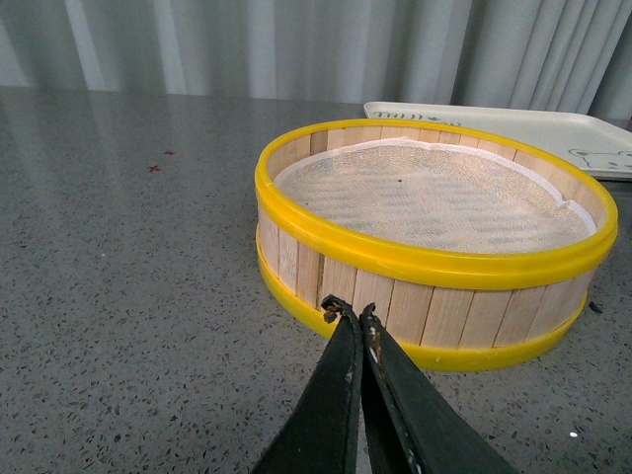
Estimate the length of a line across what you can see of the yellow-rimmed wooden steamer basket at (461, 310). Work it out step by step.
True span ≈ 17.9 cm
Opposite edges: (256, 189), (585, 290)
Span in the image = √((585 − 256)² + (290 − 189)²) = 344 px
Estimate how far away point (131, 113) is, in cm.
57.6
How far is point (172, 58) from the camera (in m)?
0.65
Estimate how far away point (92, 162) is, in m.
0.40
